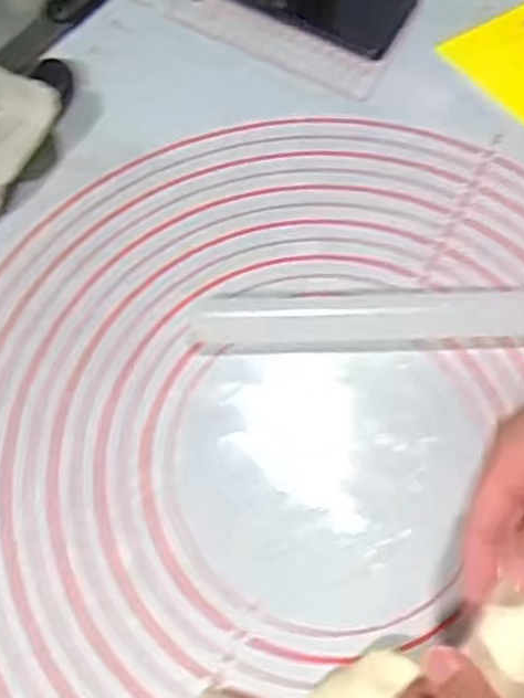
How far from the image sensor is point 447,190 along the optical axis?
1.725 ft

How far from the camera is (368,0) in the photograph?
574mm

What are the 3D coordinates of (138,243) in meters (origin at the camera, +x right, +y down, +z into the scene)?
(-0.075, -0.065, 0.510)

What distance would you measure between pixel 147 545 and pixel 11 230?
208 mm

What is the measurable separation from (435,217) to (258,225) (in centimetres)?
11.0

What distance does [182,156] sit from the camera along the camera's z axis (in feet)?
1.73

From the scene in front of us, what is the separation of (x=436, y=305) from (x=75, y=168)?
9.47 inches

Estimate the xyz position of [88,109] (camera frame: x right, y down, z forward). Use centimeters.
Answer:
(-11.4, -15.8, 54.3)

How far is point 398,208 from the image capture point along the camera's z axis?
0.52 meters

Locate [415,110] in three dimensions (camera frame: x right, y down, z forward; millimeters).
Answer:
(101, -158, 545)

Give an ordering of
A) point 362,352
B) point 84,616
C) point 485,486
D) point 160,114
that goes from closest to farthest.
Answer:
point 485,486 → point 84,616 → point 362,352 → point 160,114

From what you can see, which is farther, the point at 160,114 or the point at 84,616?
the point at 160,114

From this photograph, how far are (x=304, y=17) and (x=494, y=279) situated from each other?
22.7 centimetres

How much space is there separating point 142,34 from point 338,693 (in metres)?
0.43

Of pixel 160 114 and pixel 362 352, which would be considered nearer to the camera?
pixel 362 352

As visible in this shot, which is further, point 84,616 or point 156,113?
point 156,113

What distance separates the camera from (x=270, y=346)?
0.48 m

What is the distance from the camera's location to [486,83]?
1.796ft

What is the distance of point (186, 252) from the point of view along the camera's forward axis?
50.8 cm

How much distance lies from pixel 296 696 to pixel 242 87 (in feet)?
1.21

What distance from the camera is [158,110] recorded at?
540 millimetres

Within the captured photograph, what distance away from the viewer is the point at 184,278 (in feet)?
1.65

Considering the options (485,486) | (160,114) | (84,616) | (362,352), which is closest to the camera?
(485,486)
